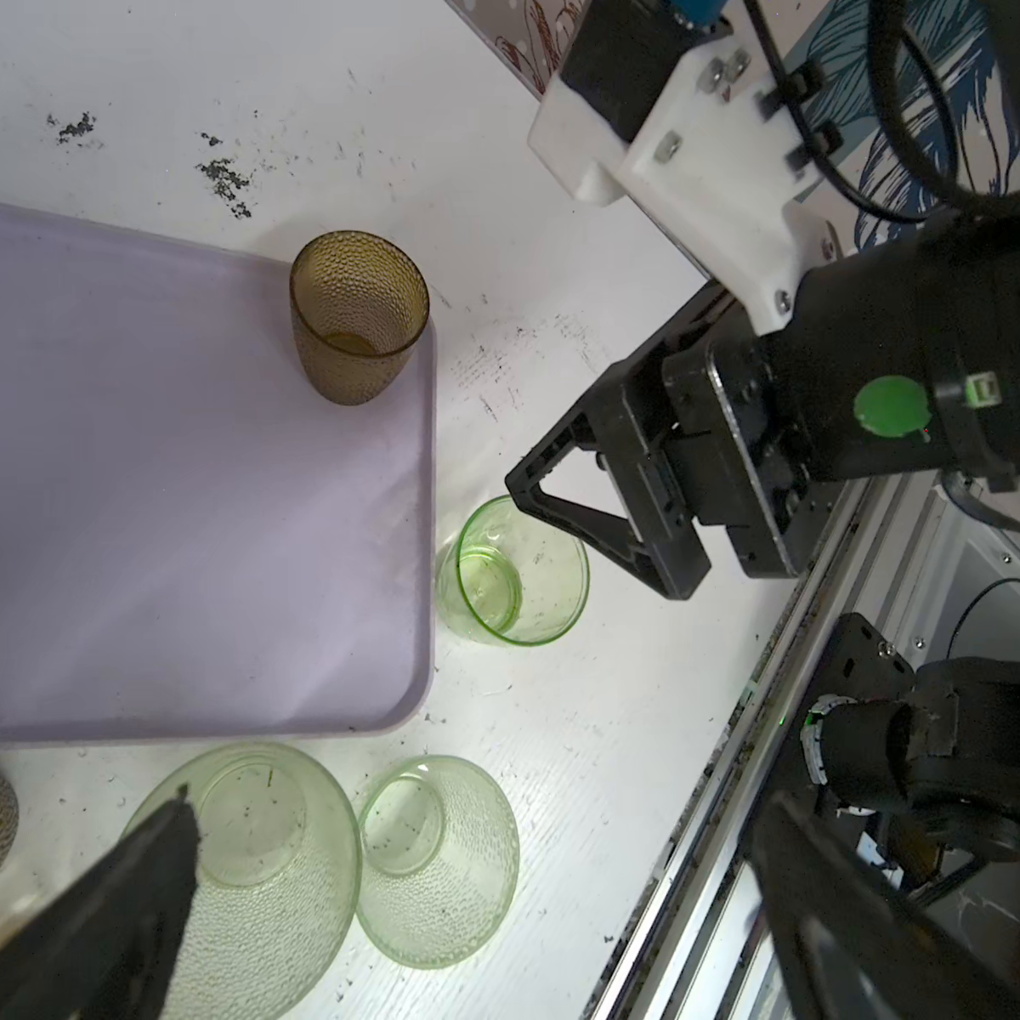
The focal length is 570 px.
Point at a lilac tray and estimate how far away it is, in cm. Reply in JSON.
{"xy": [29, 512], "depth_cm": 29.5}
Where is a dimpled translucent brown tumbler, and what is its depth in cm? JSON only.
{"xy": [357, 281], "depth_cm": 34.5}
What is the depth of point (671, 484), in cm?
16.2
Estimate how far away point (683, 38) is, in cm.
13.7
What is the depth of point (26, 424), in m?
0.306
